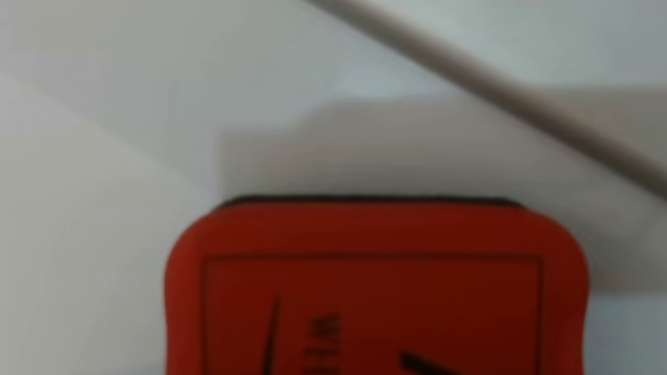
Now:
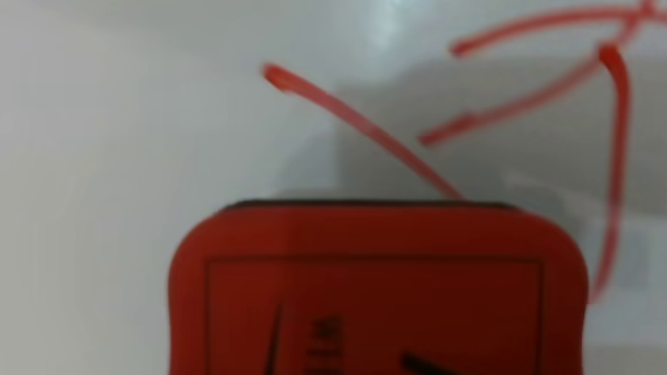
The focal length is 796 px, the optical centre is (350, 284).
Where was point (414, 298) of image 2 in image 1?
moved
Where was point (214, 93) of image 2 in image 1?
out of view
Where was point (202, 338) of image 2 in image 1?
moved
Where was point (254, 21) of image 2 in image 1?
out of view
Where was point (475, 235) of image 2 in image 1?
moved
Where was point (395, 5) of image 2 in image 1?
out of view
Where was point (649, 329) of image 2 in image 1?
out of view
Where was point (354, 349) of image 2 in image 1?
moved
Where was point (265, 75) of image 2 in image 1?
out of view
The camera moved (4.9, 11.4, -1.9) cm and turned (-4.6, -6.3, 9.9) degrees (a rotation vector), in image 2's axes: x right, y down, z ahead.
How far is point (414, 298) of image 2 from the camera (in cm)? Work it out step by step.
Match in image 1: it moved, so can't triangulate
Depth by eye ~ 11.7 cm
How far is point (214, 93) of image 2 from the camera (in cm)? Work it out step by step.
Match in image 1: out of view, so can't triangulate
Depth by eye ~ 16.7 cm
